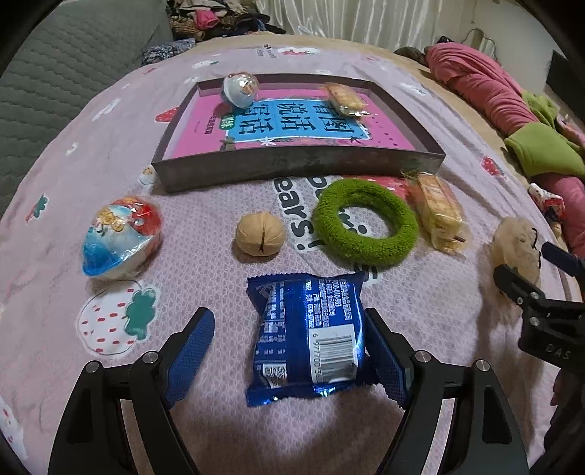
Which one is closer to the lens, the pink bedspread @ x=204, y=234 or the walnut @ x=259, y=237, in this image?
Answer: The walnut.
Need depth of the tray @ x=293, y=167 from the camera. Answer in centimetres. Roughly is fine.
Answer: 20cm.
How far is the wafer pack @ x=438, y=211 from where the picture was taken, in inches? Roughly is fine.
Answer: 6in.
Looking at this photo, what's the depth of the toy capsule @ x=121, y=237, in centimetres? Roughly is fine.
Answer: 11cm.
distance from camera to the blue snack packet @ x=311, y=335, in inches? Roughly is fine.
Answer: 4in.
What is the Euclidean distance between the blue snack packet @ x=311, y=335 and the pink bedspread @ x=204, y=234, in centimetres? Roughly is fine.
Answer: 11cm.
